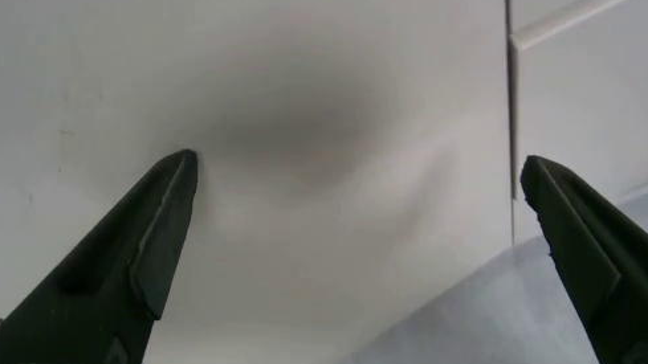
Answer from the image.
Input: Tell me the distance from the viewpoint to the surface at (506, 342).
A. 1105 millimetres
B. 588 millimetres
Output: B.
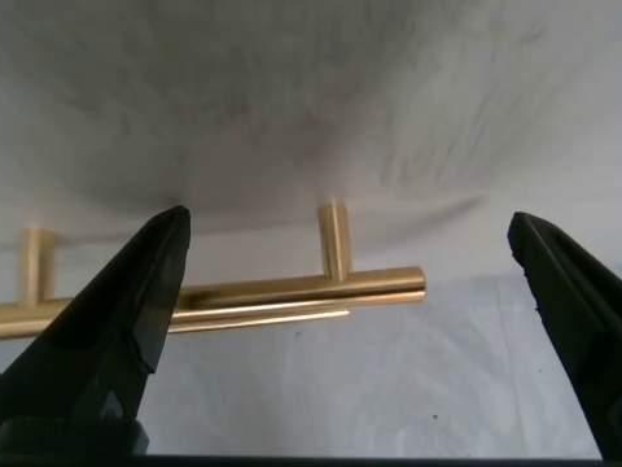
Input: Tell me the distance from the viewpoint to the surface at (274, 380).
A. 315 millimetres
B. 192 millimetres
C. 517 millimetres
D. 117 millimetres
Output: C.
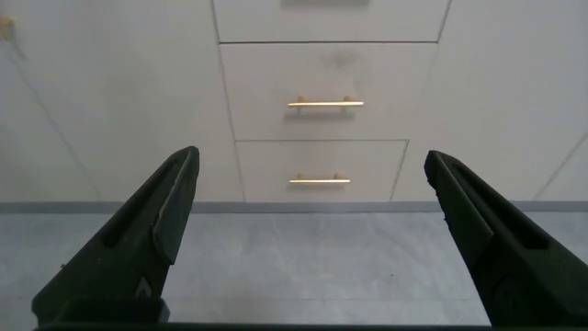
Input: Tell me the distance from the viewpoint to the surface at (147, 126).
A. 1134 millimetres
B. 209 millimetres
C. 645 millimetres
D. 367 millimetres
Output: C.
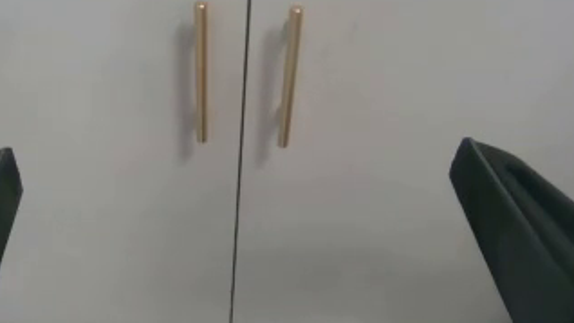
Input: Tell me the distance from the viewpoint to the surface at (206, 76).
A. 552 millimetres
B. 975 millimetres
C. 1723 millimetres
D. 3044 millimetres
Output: A.
